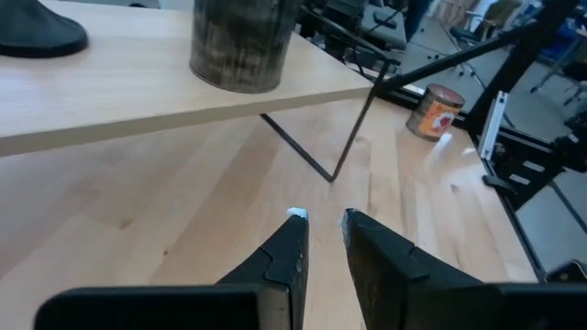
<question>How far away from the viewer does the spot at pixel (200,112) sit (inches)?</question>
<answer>7.8 inches</answer>
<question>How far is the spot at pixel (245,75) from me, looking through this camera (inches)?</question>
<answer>8.4 inches</answer>
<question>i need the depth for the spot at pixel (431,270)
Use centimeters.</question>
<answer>6.2 centimeters</answer>
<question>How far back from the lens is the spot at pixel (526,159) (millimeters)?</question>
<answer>678 millimeters</answer>
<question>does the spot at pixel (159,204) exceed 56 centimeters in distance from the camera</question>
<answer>No</answer>
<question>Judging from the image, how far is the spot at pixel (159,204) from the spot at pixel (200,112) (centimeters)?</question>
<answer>15.3 centimeters</answer>
